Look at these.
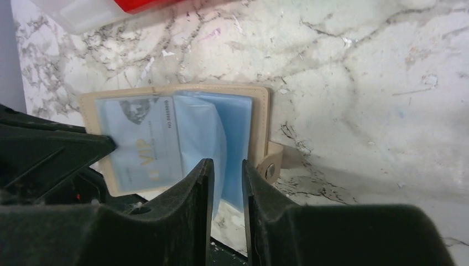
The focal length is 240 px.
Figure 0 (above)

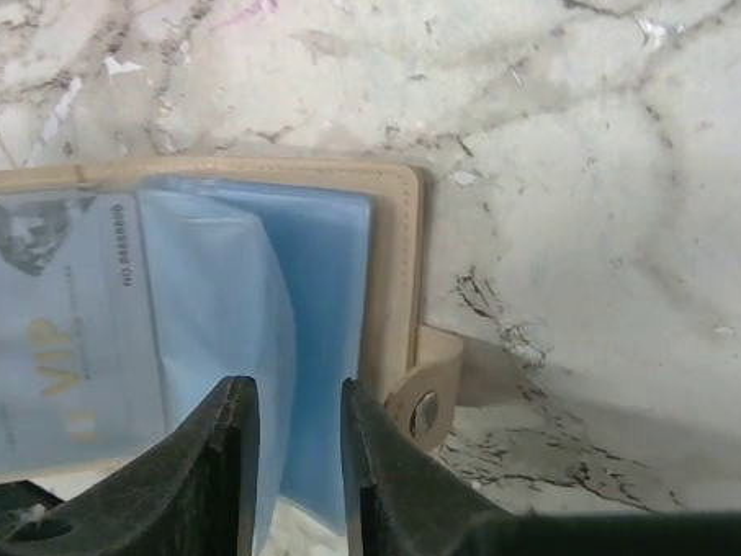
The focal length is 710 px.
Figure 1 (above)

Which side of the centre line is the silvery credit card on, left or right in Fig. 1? Left.
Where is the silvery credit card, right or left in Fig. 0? Left.
